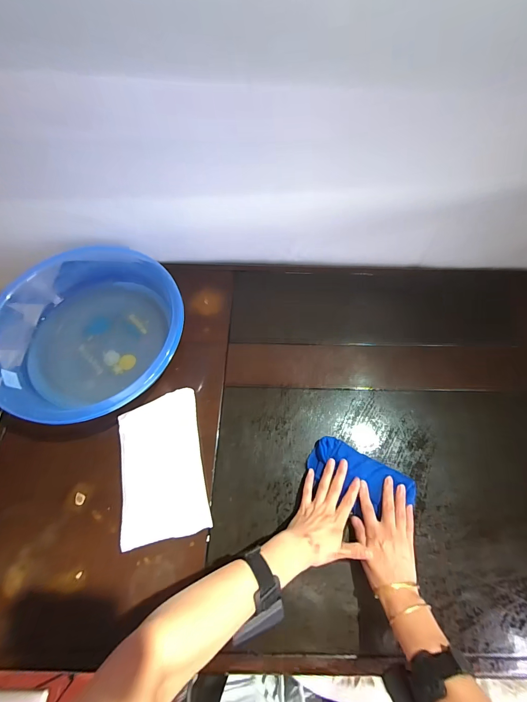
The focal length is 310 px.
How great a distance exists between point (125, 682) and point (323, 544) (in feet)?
0.848

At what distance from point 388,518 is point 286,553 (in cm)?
18.0

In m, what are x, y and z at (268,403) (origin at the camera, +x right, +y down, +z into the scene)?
(0.013, 0.095, 0.590)

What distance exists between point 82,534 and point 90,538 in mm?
15

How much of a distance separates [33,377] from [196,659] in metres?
0.485

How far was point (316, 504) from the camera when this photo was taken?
494 millimetres

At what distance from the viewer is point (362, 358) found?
61.5 cm

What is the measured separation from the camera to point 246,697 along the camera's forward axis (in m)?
0.457

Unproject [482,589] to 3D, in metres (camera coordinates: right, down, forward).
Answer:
(0.327, 0.353, 0.469)

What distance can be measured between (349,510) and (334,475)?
0.170 feet

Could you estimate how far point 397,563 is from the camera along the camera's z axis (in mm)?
440

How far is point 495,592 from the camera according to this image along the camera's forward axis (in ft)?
1.534

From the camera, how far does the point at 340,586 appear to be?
0.481 metres

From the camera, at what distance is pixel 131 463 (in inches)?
21.88

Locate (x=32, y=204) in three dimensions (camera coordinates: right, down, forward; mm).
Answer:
(-741, -477, 1030)

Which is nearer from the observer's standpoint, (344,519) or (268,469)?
(344,519)

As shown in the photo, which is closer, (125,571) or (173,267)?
(125,571)

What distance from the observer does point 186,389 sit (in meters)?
0.597

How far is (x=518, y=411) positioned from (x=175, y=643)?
2.045 feet

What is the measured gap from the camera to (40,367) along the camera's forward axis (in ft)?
1.940

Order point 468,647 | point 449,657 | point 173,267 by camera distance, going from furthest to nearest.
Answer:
point 173,267 > point 468,647 > point 449,657

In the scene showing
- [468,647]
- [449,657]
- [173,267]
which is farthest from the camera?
[173,267]

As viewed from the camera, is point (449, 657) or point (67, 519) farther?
point (67, 519)
